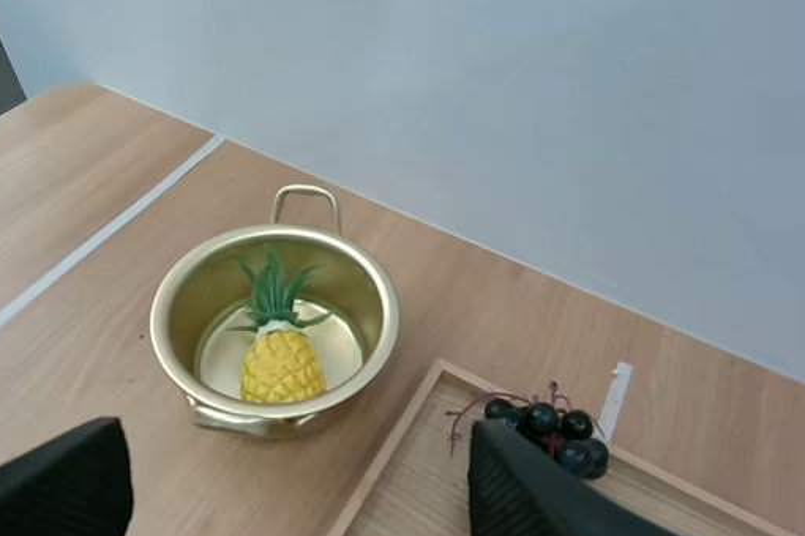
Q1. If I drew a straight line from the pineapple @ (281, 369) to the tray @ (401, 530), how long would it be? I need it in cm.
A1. ~12.7 cm

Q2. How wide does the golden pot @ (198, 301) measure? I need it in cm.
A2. ~16.1 cm

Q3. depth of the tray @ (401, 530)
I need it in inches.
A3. ~15.1 in

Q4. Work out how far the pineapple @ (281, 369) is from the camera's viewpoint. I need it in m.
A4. ~0.399 m

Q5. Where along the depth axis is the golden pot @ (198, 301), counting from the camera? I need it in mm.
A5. ~451 mm

